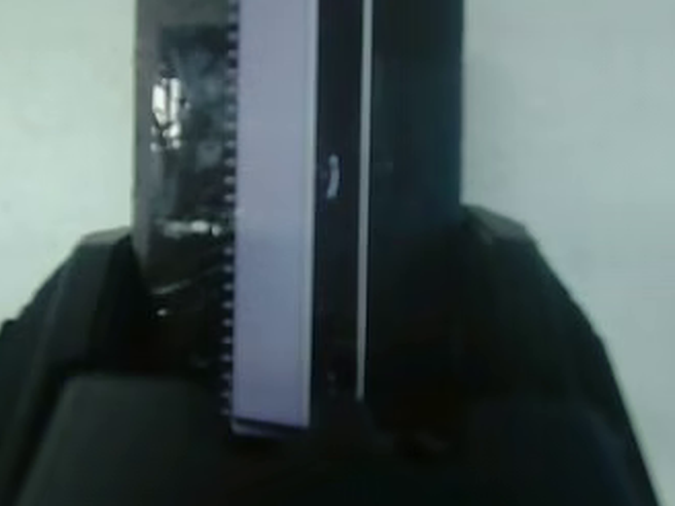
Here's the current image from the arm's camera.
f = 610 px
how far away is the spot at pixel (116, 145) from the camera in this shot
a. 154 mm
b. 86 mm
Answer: a. 154 mm
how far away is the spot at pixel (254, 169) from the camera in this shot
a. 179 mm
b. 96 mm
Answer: b. 96 mm
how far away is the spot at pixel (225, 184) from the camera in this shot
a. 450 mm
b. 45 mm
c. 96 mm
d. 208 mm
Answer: c. 96 mm
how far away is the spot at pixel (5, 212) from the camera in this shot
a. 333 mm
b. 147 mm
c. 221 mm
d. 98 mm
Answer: b. 147 mm
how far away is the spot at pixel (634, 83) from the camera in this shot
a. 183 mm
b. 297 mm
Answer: a. 183 mm
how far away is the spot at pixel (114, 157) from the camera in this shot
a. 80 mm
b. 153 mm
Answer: b. 153 mm
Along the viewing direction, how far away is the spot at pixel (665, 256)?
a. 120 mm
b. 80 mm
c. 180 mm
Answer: c. 180 mm
